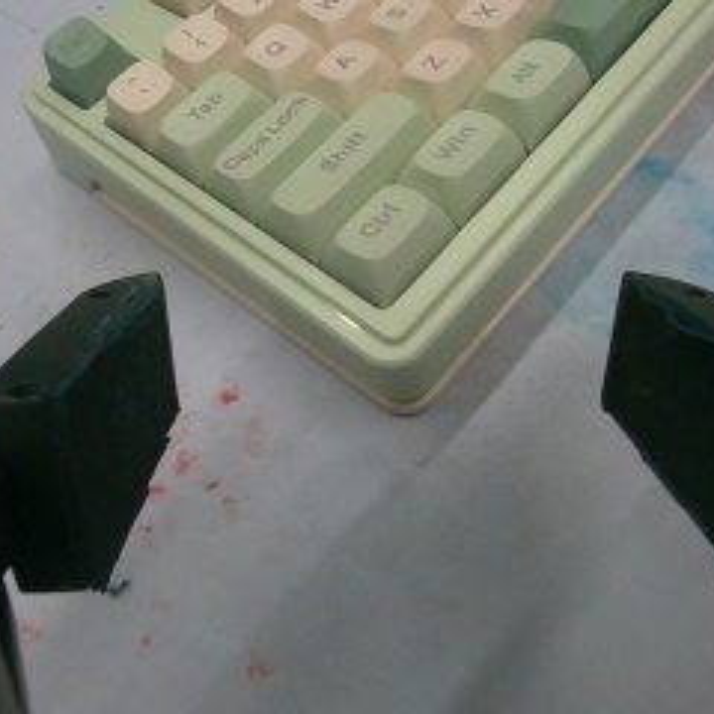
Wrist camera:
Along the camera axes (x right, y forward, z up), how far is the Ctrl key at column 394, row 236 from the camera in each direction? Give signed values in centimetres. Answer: (0.7, 12.2, 2.3)
